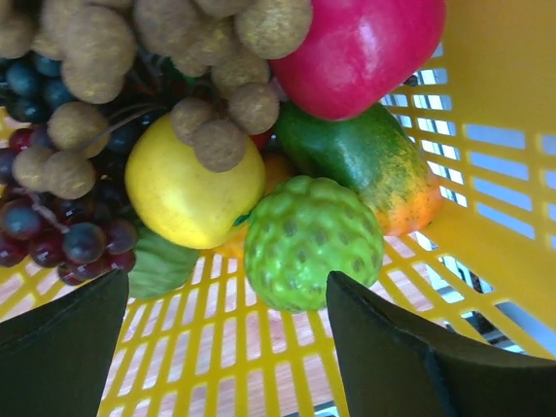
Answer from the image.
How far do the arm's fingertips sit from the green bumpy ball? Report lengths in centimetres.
That's about 5.9 centimetres.

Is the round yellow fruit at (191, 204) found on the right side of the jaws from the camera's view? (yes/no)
No.

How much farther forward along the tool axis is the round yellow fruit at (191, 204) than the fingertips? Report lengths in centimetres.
5.6 centimetres forward.

